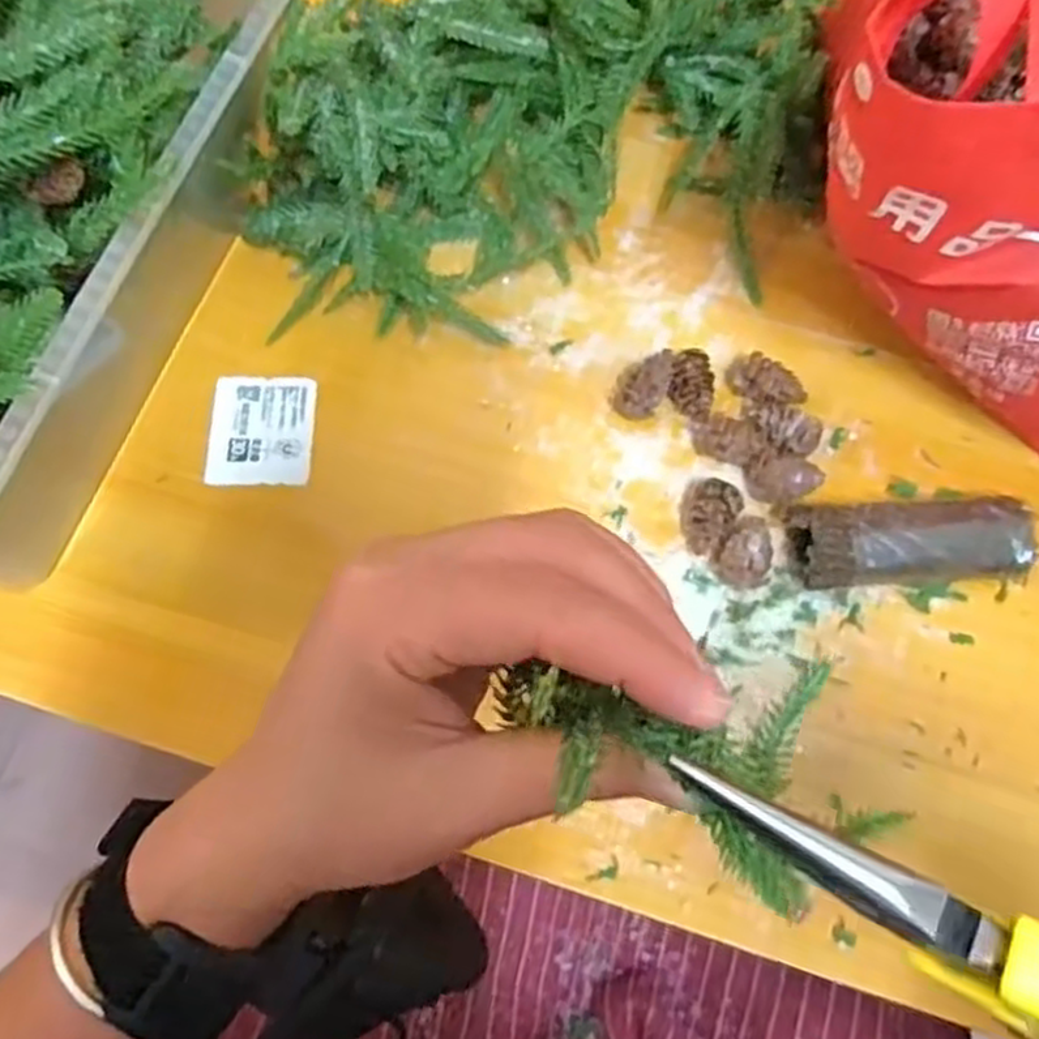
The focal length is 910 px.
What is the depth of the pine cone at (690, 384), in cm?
44.8
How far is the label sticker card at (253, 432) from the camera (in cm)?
44.3
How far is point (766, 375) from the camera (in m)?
0.438
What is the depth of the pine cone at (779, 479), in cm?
43.2
